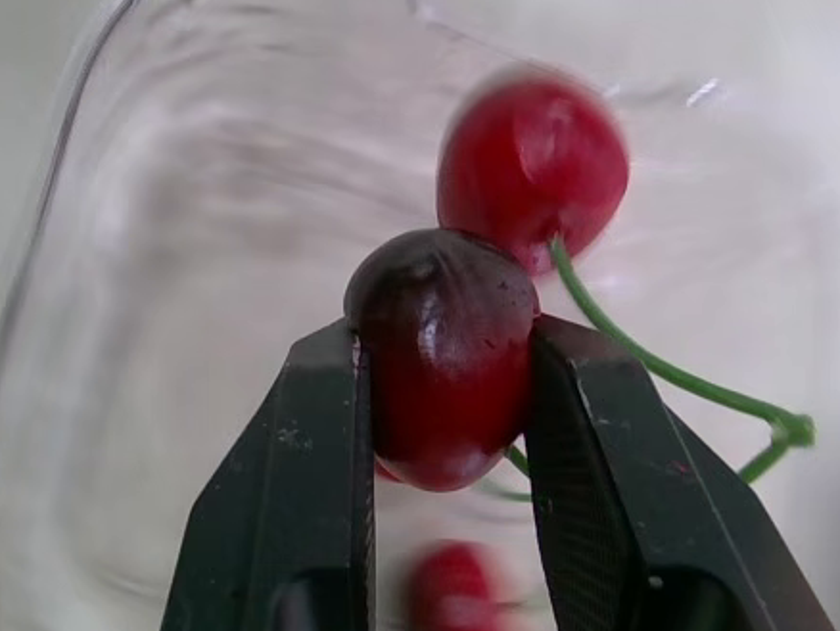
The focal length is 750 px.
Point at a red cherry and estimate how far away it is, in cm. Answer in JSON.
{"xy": [534, 165], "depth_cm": 10.6}
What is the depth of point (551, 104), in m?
0.115
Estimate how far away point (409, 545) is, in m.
0.187
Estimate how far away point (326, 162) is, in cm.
19.6
